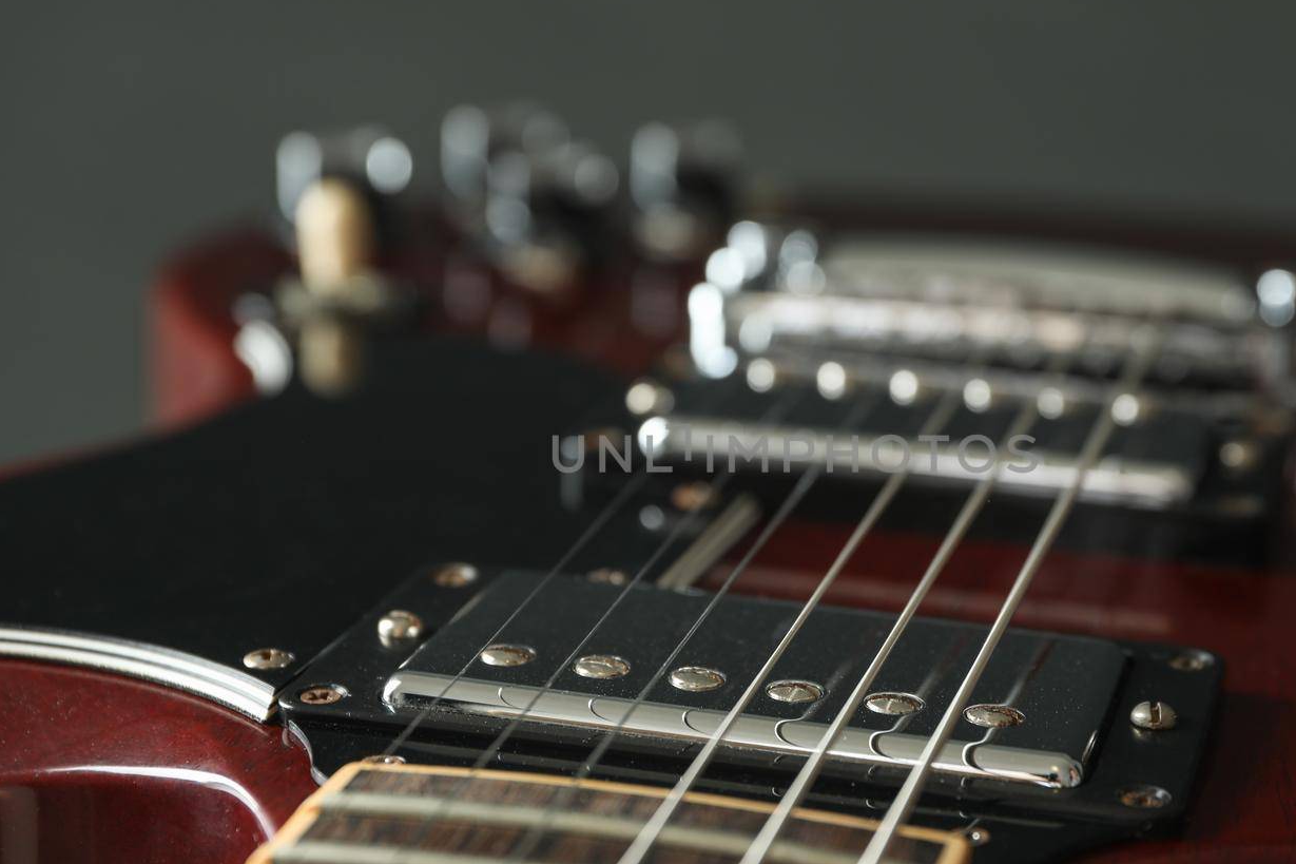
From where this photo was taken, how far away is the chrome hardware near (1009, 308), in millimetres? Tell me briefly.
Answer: I'd estimate 381 millimeters.
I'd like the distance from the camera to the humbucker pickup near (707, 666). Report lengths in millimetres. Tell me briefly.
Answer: Roughly 268 millimeters from the viewpoint.
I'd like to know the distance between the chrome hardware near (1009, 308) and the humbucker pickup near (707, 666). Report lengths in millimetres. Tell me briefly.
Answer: My estimate is 127 millimeters.
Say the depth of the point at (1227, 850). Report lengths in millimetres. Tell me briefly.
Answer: Somewhere near 256 millimeters.
